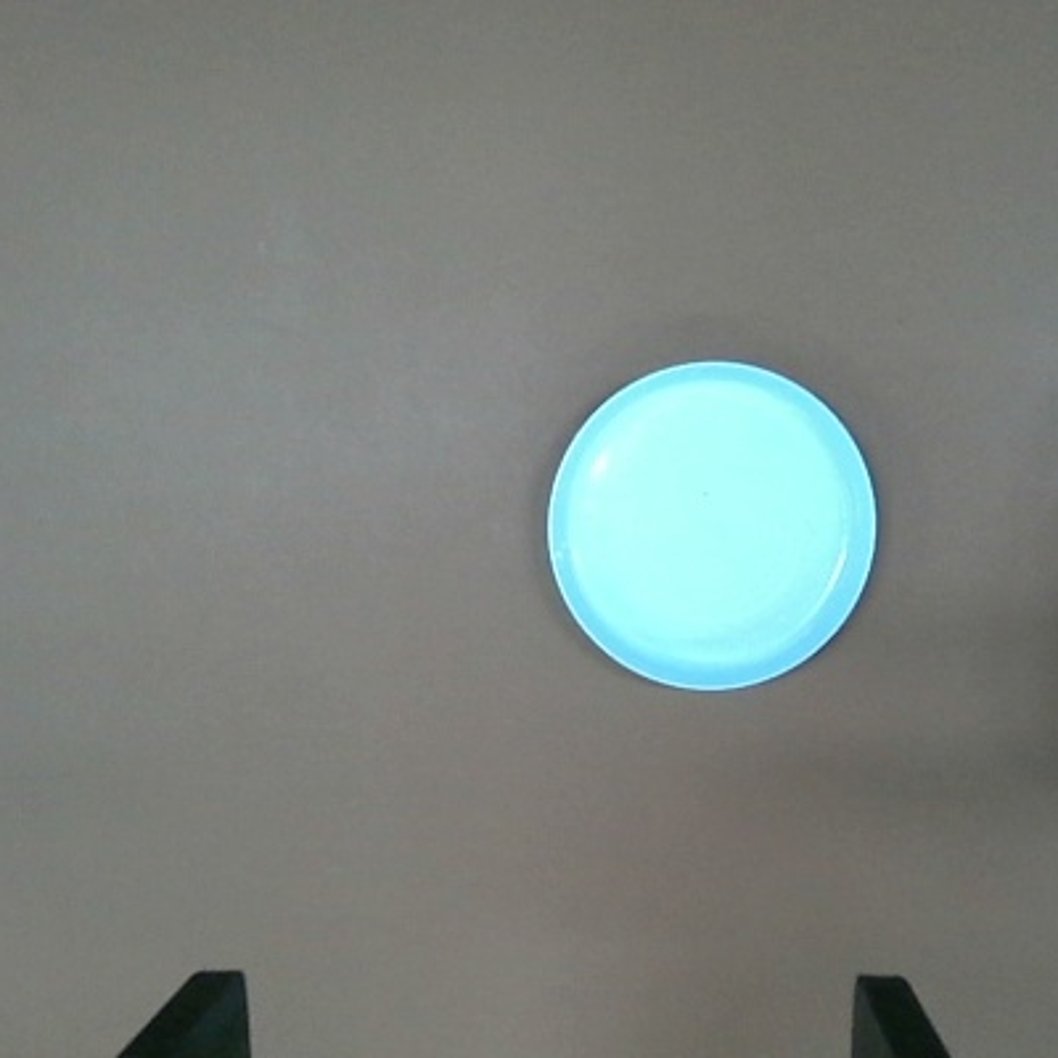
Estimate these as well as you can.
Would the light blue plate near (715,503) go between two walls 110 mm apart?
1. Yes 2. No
2
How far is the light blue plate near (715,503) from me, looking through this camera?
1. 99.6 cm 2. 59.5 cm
2
